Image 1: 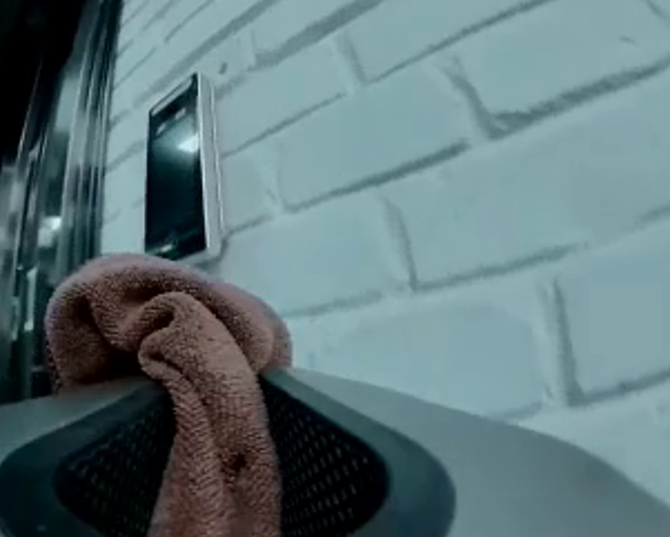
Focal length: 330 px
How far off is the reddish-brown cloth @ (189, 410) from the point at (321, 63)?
229 mm
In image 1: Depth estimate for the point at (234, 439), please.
90 mm
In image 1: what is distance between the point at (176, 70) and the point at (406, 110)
248 mm
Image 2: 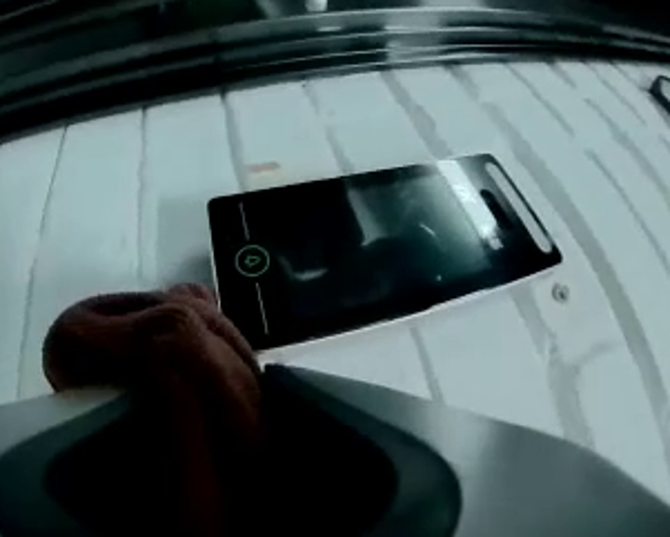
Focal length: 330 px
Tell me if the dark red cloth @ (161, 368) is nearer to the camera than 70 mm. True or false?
false
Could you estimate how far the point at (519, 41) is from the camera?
276 mm
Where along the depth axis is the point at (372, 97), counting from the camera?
228 mm
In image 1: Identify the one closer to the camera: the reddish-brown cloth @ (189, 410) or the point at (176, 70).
the reddish-brown cloth @ (189, 410)
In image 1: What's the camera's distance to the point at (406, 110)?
192 mm
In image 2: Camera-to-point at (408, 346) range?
156 mm
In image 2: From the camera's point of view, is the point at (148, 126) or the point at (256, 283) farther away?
the point at (148, 126)
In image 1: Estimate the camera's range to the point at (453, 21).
182 mm
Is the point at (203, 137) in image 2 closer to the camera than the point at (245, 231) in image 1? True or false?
true
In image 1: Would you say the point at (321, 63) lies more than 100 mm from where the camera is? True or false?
true
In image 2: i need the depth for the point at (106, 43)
169 mm
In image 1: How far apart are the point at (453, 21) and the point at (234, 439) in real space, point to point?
245 mm
